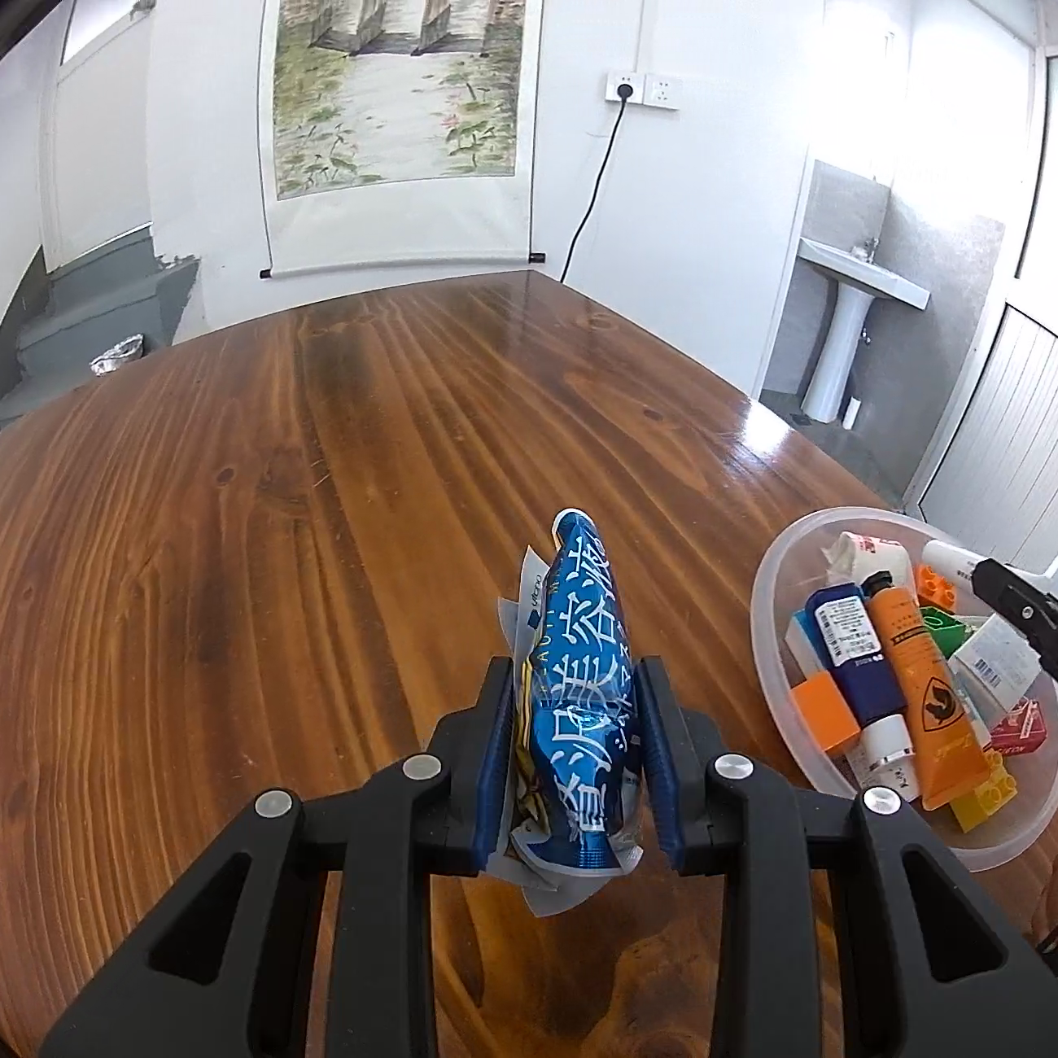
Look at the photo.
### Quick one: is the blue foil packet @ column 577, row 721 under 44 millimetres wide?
yes

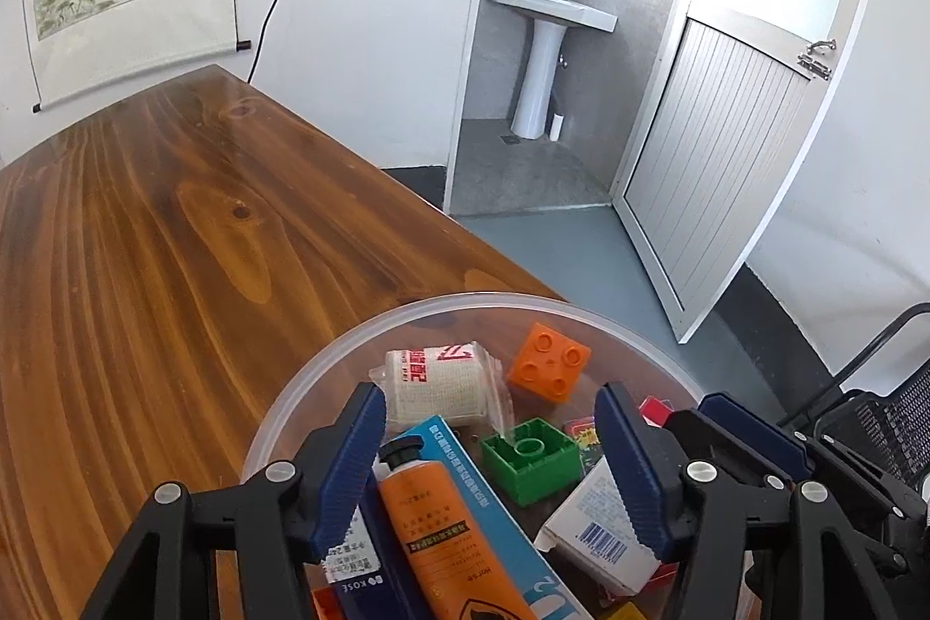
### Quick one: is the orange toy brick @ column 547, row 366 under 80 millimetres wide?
yes

